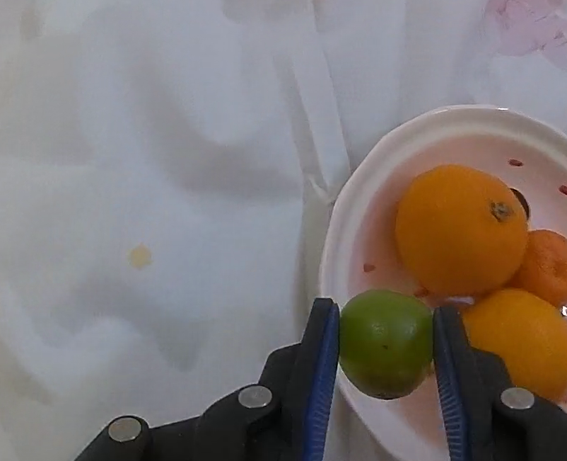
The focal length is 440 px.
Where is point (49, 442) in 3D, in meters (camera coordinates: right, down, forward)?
(-0.108, 0.091, 0.156)

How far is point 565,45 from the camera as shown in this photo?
24.1cm

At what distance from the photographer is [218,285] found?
188 mm

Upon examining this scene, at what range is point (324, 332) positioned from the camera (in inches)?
4.13

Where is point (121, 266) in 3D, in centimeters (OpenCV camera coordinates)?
(-7.1, 1.6, 18.1)

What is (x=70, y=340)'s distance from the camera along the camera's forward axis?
171mm

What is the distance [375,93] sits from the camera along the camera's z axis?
212 mm

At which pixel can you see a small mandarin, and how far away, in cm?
(551, 265), 18.3 cm

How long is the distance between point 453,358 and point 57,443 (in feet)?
0.550

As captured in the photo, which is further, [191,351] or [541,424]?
[191,351]

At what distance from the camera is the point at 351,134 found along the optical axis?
0.206m

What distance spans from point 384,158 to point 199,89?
0.095 metres

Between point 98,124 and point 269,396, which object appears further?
point 98,124

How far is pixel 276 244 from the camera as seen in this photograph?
195mm

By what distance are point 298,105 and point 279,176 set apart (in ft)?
0.121

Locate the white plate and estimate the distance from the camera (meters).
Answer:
(481, 120), 0.208 meters

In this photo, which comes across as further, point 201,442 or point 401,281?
point 401,281

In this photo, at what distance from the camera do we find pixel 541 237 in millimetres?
190

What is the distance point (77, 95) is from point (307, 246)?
0.133 metres
